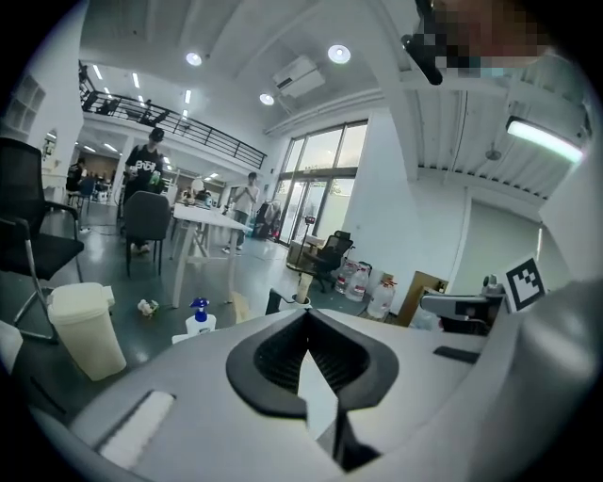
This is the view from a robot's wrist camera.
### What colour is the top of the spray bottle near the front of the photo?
The top of the spray bottle is blue.

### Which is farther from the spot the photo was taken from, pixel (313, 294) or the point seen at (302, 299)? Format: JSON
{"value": "pixel (313, 294)"}

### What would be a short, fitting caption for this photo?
Gripper view of a bright indoor workspace

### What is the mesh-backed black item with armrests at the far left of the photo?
An office chair

